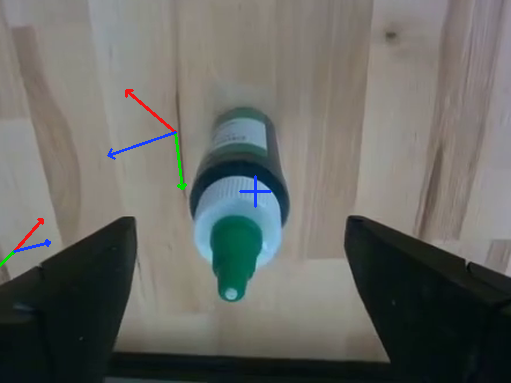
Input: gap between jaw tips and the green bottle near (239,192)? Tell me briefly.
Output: About 14 millimeters straight-line.
